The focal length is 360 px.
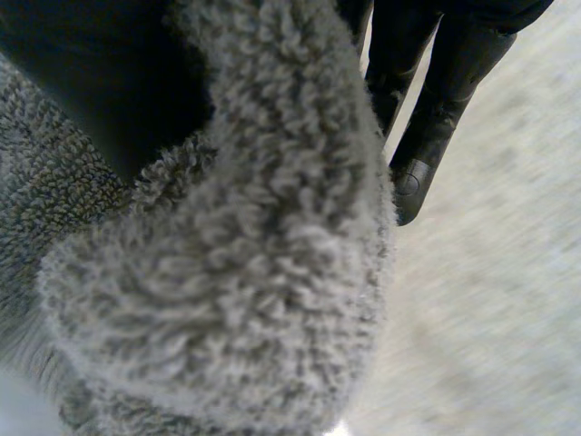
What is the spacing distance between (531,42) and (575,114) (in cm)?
12.6

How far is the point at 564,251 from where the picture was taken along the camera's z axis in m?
0.440

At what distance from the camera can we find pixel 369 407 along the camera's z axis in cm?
47.3

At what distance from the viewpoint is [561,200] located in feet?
1.488

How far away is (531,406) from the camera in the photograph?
0.416 meters

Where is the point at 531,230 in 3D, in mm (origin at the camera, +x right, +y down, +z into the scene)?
(315, 20, 457)

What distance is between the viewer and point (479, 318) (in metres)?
0.454

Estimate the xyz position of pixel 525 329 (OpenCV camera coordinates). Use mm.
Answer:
(292, 140, 435)

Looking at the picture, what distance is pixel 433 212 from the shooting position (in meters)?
0.502

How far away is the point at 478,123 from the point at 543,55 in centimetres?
12.8

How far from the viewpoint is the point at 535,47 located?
0.507 metres

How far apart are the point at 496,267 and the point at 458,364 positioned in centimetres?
13.3

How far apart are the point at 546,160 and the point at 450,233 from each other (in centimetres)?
15.6

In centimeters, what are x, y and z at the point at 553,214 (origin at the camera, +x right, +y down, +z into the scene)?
(34.0, 0.0, 45.3)

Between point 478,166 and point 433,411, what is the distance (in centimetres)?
33.0

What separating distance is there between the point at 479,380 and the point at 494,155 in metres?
0.296

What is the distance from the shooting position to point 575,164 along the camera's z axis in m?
0.457

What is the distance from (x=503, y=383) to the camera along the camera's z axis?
430 mm
